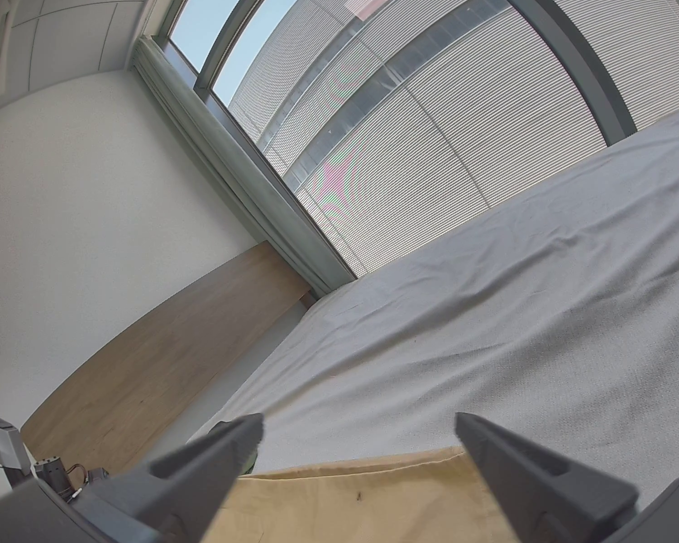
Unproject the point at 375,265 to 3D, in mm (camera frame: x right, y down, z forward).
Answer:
(184, -31, 1218)

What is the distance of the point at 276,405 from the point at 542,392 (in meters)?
0.513

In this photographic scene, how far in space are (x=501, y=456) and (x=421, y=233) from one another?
41.84 inches

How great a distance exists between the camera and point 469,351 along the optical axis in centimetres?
25.5

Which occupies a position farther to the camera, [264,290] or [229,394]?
[264,290]

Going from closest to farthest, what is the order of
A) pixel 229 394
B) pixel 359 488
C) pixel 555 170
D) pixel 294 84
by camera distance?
pixel 359 488 → pixel 555 170 → pixel 229 394 → pixel 294 84

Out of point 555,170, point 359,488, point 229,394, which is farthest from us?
point 229,394

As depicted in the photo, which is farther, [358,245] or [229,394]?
[358,245]

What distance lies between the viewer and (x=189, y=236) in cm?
113.4

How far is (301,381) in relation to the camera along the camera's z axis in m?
0.529

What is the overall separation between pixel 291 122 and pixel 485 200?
1.027 metres

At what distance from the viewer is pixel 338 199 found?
1168 millimetres

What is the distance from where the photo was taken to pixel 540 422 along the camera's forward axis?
123mm

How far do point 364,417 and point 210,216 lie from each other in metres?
1.359

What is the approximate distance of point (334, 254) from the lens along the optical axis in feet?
4.129

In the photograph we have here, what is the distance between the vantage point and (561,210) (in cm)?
36.2

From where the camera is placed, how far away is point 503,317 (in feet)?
0.862

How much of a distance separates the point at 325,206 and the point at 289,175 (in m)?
0.304

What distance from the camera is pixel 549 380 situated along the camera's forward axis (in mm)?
146

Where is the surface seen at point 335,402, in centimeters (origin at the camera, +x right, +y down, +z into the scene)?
(-0.9, 21.5, 35.5)

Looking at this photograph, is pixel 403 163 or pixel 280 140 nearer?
pixel 403 163

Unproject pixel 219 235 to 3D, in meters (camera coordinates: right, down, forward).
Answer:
(-0.674, -0.212, 1.253)

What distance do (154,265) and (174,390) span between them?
1.884 feet
